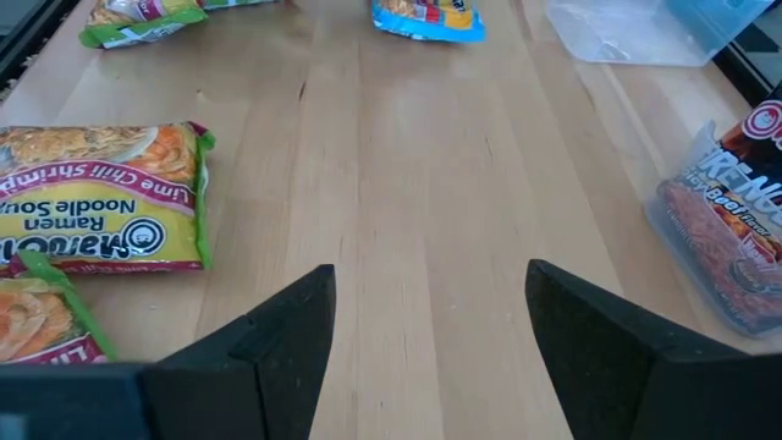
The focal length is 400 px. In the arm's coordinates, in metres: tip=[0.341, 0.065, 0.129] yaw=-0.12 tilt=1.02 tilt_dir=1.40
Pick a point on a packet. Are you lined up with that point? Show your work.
Packet: pixel (104, 183)
Spot straight below the gripper: (388, 406)
Offset right in the image: about -0.171 m
Offset up in the image: about 0.104 m
Image right, in the arm's axes = (cos(yaw), sin(yaw)) = (cos(-0.12), sin(-0.12)) = (0.993, -0.120)
Image up, in the arm's axes = (-sin(yaw), cos(yaw)) = (0.120, 0.993)
Move = offset right * image right + offset up * image up = -0.171 * (0.993, -0.120) + 0.104 * (0.120, 0.993) = (-0.157, 0.124) m
New position = tip + move = (0.341, 0.065) + (-0.157, 0.124) = (0.184, 0.189) m
Distance to move = sqrt((-0.157)^2 + 0.124^2) = 0.200 m
Lined up (within 0.02 m)? 0.200 >= 0.02, so no
